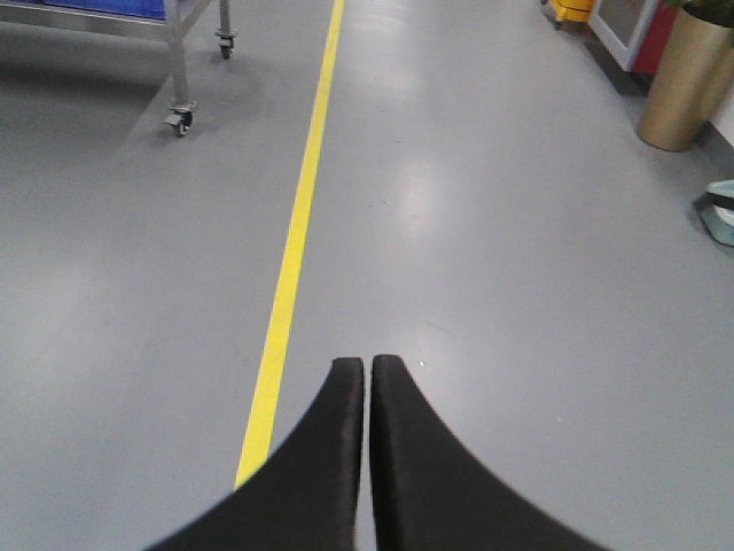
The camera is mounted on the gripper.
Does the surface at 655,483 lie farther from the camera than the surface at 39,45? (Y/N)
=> N
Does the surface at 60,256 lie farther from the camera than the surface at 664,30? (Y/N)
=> N
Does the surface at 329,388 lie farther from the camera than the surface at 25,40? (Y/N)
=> N
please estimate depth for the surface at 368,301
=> Approximately 1.6 m
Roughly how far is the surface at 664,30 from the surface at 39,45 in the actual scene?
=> Approximately 2.9 m
